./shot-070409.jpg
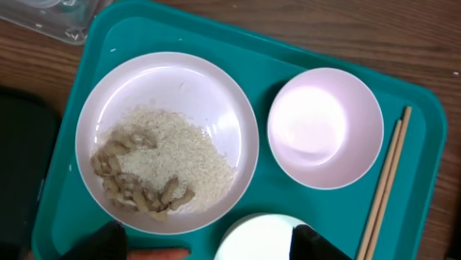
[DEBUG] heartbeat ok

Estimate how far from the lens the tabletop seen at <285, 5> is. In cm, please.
The camera is separated from the tabletop seen at <285, 5> by 35.0 centimetres.
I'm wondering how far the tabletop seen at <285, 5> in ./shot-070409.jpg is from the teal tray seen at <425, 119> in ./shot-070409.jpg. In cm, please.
Going straight from the teal tray seen at <425, 119> in ./shot-070409.jpg to the tabletop seen at <285, 5> in ./shot-070409.jpg covers 21.2 centimetres.
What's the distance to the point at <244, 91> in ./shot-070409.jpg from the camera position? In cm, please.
The point at <244, 91> in ./shot-070409.jpg is at a depth of 34.0 centimetres.
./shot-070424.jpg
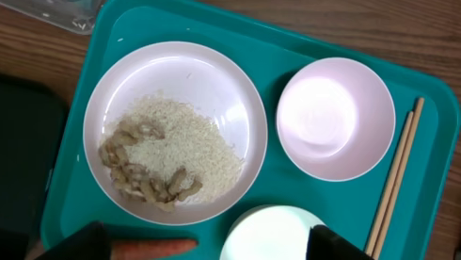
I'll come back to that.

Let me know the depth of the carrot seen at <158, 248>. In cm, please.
From where the picture was taken, the carrot seen at <158, 248> is about 30.9 centimetres away.
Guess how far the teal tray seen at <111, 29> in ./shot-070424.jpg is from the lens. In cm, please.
The distance between the lens and the teal tray seen at <111, 29> in ./shot-070424.jpg is 31.0 centimetres.
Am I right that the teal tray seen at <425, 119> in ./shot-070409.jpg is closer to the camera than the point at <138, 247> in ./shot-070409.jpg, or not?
No
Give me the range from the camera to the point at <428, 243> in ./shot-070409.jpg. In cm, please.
The z-distance from the camera to the point at <428, 243> in ./shot-070409.jpg is 37.8 centimetres.
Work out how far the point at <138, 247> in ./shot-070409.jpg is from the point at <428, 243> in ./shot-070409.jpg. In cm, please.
The estimated distance from the point at <428, 243> in ./shot-070409.jpg to the point at <138, 247> in ./shot-070409.jpg is 33.9 centimetres.
